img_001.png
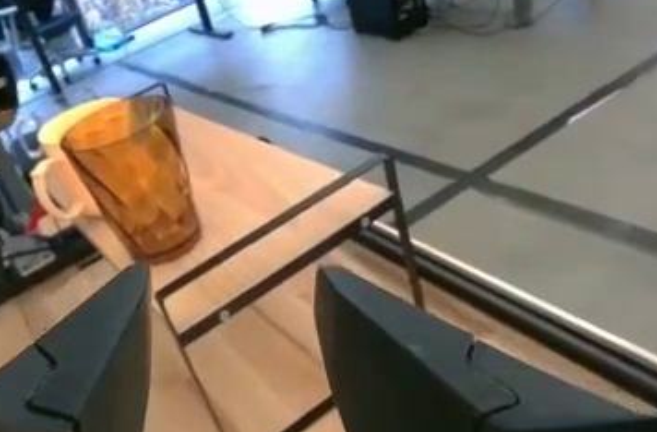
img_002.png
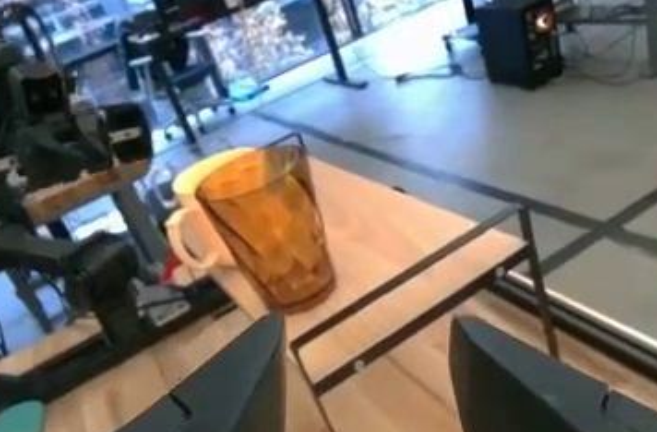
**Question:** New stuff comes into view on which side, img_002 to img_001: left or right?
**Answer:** right

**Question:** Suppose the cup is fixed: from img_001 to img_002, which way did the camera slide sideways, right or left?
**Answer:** left

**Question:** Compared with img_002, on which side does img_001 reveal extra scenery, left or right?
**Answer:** right

